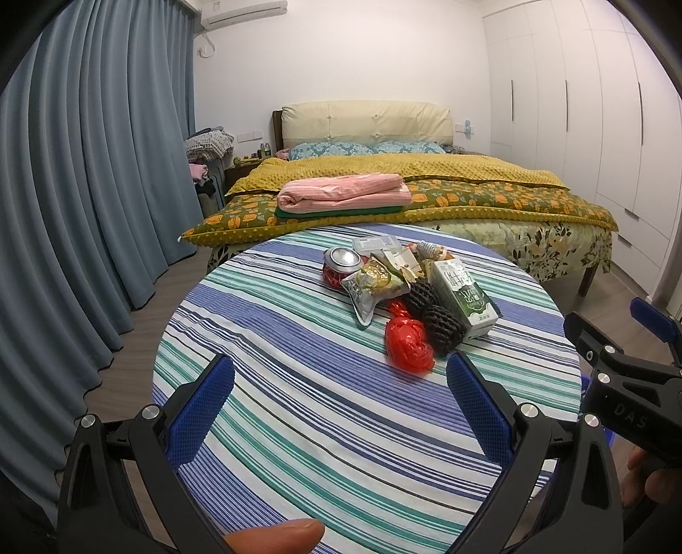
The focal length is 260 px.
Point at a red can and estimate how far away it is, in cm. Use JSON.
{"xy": [341, 264], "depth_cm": 40.2}
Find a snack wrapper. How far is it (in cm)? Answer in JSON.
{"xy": [373, 286], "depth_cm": 35.2}
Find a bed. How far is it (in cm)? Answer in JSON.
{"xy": [426, 200], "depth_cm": 69.2}
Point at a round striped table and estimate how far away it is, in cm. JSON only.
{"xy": [299, 405], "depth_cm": 25.3}
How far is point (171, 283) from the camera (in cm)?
143.1
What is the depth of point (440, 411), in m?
0.233
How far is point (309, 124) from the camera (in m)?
2.037
